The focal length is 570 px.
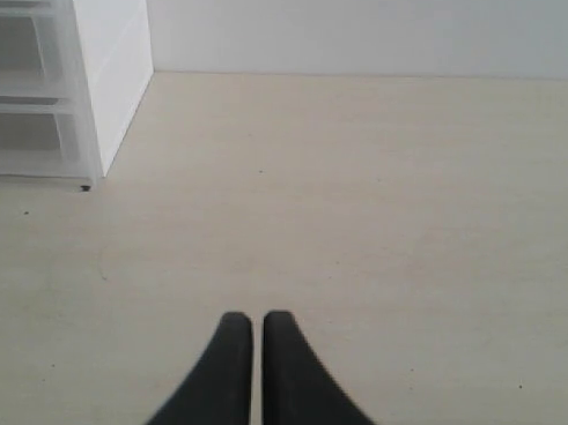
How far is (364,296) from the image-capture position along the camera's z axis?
0.377 meters

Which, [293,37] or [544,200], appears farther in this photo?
[293,37]

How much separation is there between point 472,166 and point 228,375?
46.1 centimetres

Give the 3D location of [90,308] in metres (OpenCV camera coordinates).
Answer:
(-0.122, 0.061, 0.359)

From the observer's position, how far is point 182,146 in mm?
526

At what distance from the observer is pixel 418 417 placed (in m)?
0.306

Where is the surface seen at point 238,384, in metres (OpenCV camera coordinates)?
(-0.007, 0.026, 0.087)

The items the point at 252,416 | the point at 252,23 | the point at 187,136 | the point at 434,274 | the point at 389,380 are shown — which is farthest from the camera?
the point at 252,23

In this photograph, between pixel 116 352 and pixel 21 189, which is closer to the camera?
pixel 116 352

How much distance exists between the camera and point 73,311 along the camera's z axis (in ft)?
1.174

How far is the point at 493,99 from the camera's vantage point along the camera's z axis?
62.3 centimetres

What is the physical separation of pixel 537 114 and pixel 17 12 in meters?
0.492

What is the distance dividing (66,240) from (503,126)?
1.388ft

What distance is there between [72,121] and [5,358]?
19.2cm

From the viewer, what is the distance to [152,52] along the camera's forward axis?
2.115 feet

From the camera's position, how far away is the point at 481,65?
656mm

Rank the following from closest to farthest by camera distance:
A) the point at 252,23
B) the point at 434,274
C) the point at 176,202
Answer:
1. the point at 434,274
2. the point at 176,202
3. the point at 252,23

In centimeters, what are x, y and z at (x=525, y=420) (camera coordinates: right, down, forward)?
(12.6, 10.9, 30.7)

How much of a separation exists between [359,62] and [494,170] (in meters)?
0.221

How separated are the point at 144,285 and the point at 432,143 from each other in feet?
1.008

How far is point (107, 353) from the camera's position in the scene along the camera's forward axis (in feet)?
1.088

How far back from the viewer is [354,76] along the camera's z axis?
0.665 m
